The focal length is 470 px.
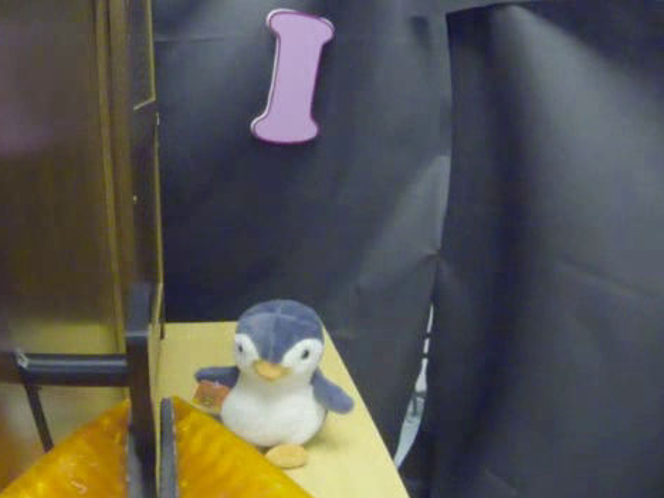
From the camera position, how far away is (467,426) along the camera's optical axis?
0.885 m

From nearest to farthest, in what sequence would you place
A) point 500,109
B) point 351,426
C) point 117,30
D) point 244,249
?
point 117,30 → point 351,426 → point 500,109 → point 244,249

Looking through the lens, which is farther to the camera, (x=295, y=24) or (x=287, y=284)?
(x=287, y=284)

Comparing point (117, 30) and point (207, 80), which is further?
point (207, 80)

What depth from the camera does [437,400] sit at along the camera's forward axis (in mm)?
1024

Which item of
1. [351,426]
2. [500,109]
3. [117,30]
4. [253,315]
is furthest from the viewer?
[500,109]

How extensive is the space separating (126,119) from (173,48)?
589 millimetres

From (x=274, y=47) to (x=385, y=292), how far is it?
666 mm

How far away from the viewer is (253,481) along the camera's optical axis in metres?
0.094

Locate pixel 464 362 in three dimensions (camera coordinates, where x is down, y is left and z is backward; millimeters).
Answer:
(266, -304, -926)

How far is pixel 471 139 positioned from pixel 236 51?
0.509 m

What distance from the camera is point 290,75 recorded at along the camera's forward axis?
852 mm

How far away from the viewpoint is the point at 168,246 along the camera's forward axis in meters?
0.910

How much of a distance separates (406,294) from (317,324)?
64.6 cm

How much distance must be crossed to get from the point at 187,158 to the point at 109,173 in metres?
0.590

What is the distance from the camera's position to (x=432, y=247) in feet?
3.456

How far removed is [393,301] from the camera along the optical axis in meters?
1.103

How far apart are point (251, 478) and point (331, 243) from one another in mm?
930

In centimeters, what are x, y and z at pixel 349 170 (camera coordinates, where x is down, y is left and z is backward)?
(-18.6, -4.4, -97.0)

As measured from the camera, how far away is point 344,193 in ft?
3.235

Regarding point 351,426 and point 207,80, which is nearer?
point 351,426

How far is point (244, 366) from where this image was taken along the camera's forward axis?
18.83 inches

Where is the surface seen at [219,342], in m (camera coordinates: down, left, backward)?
(0.184, 0.186, -0.746)
